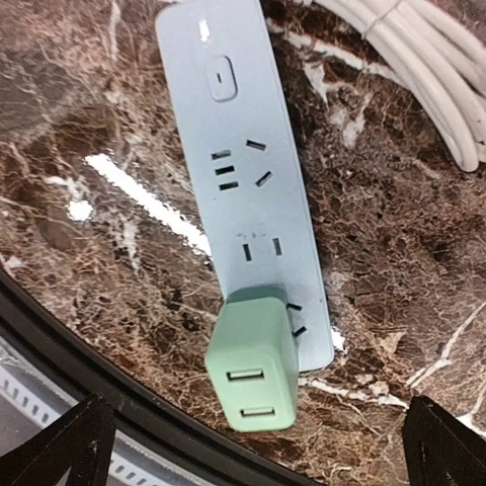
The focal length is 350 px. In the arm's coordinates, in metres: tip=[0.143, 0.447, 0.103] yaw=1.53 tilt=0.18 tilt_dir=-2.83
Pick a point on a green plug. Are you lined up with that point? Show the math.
Green plug: pixel (253, 370)
Spot straight below the gripper: (263, 388)
Error right in the picture ≈ -0.002 m
Error up in the picture ≈ 0.007 m
Picture right, in the arm's axes = (cos(yaw), sin(yaw)) = (cos(1.53), sin(1.53)) = (0.041, 0.999)
Picture up, in the arm's axes = (-sin(yaw), cos(yaw)) = (-0.999, 0.041)
Move = error right × picture right + error up × picture up = -0.002 × (0.041, 0.999) + 0.007 × (-0.999, 0.041) = (-0.007, -0.002) m
New position = tip + move = (0.143, 0.447) + (-0.007, -0.002) = (0.136, 0.445) m
Length of the move = √((-0.007)² + (-0.002)²) = 0.007 m
Lined up (within 0.02 m)? 0.007 < 0.02, so yes
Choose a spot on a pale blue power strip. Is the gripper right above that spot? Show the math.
Pale blue power strip: pixel (249, 203)
Spot straight below the gripper: (263, 388)
Error right in the picture ≈ -0.007 m
Error up in the picture ≈ 0.054 m
Picture right, in the arm's axes = (cos(yaw), sin(yaw)) = (cos(1.53), sin(1.53)) = (0.041, 0.999)
Picture up, in the arm's axes = (-sin(yaw), cos(yaw)) = (-0.999, 0.041)
Move = error right × picture right + error up × picture up = -0.007 × (0.041, 0.999) + 0.054 × (-0.999, 0.041) = (-0.054, -0.005) m
New position = tip + move = (0.143, 0.447) + (-0.054, -0.005) = (0.089, 0.442) m
Length of the move = √((-0.054)² + (-0.005)²) = 0.054 m
Lined up (within 0.02 m)? 0.054 ≥ 0.02, so no
